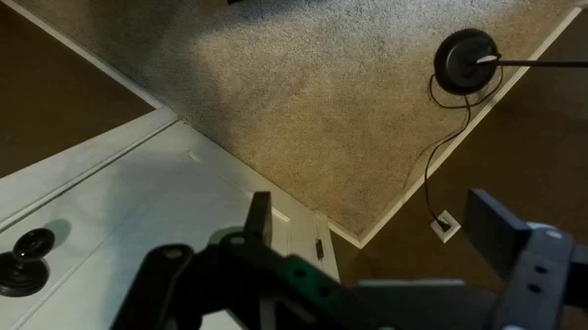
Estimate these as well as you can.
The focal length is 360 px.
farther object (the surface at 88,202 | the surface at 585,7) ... The surface at 585,7
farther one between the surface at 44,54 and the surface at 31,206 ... The surface at 44,54
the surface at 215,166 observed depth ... 1149 mm
